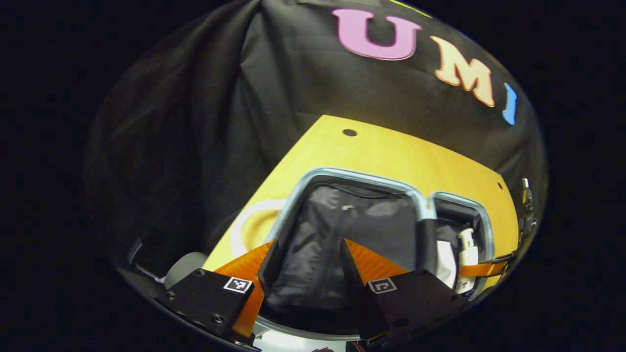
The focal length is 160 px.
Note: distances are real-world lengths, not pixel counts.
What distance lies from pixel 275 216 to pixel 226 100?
0.56m

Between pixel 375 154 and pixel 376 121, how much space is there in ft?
0.83

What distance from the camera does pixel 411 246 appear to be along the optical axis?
7.19 inches

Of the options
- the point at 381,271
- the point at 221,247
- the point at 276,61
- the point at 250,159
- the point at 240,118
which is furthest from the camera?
the point at 250,159

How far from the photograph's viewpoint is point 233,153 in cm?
65.4

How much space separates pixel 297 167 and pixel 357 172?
0.521ft

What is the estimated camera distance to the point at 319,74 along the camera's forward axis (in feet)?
1.61

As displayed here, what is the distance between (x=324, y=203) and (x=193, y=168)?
0.54m

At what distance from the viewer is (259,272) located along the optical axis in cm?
8.1

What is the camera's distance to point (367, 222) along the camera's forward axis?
0.23 m

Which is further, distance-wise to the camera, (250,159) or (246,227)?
(250,159)

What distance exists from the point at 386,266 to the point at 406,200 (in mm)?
204

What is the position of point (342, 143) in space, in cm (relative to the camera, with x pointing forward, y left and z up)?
(47.5, -9.5, 12.6)

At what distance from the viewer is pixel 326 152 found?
43.2 cm

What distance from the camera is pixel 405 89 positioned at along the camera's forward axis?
1.381 feet

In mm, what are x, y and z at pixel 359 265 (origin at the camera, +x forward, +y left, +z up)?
(90, -33, -69)

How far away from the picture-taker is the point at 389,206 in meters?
0.25

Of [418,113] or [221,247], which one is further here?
[418,113]

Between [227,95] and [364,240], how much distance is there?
0.70m

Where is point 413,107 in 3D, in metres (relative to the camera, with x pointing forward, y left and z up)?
(0.465, -0.403, 0.317)

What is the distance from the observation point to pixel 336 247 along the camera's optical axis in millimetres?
203

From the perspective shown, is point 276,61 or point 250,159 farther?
point 250,159

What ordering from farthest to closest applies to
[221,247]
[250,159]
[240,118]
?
[250,159] → [240,118] → [221,247]
